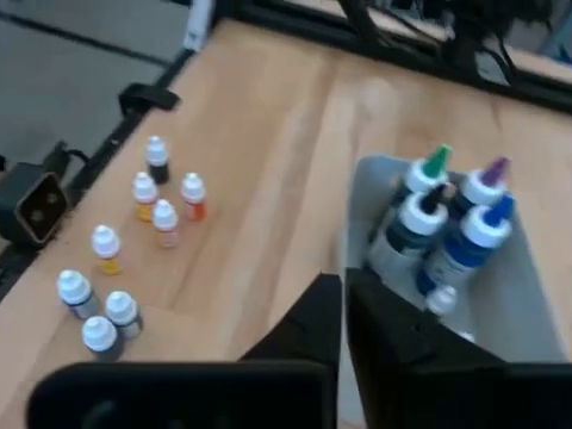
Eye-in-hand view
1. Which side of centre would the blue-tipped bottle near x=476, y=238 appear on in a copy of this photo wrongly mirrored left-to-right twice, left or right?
right
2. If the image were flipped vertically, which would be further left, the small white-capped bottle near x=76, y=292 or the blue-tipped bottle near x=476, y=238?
the small white-capped bottle
